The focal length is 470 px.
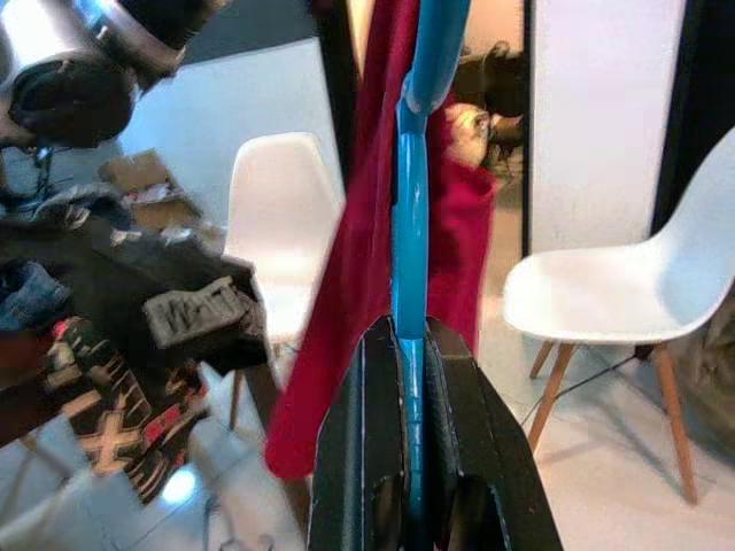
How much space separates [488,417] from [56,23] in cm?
33.7

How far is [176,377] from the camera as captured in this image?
2.078ft

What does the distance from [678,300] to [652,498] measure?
420 millimetres

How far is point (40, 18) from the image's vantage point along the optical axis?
279 mm

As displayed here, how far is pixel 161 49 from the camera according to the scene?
29.5cm

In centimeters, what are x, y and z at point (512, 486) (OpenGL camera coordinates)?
(2.0, -3.0, -6.4)

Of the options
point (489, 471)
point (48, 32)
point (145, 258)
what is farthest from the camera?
point (145, 258)

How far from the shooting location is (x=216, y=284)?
2.107 feet

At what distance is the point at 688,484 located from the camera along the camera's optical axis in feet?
3.019

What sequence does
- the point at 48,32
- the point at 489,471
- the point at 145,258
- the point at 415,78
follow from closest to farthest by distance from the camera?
the point at 489,471 < the point at 415,78 < the point at 48,32 < the point at 145,258

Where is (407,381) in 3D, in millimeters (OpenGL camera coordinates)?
(7, -20, -83)

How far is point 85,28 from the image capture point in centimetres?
28.6

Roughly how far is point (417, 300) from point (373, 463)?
0.038 metres

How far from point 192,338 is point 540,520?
23.99 inches

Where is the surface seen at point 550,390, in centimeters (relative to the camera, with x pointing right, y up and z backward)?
(39.9, -26.8, -99.7)

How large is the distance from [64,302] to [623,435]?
116.9cm

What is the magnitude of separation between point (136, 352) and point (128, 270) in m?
0.105

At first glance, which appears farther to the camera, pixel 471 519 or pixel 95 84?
pixel 95 84

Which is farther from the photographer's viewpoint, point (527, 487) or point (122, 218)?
point (122, 218)

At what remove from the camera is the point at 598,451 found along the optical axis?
107.1cm

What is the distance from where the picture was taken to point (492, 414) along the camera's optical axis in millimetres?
73

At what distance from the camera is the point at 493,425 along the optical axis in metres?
0.071

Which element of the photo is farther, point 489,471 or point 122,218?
point 122,218
